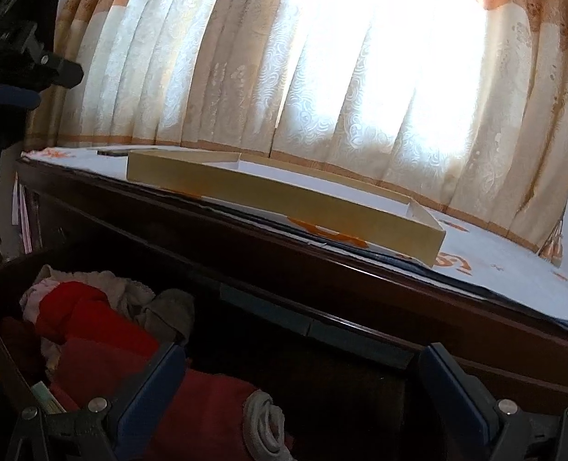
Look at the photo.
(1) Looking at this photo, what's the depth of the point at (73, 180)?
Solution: roughly 25.5 centimetres
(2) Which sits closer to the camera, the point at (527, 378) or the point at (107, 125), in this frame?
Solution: the point at (527, 378)
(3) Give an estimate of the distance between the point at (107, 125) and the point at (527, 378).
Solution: roughly 125.9 centimetres
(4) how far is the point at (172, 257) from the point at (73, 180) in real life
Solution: roughly 18.1 centimetres
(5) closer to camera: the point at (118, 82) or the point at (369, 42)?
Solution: the point at (369, 42)
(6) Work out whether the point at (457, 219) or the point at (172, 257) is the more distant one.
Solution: the point at (457, 219)
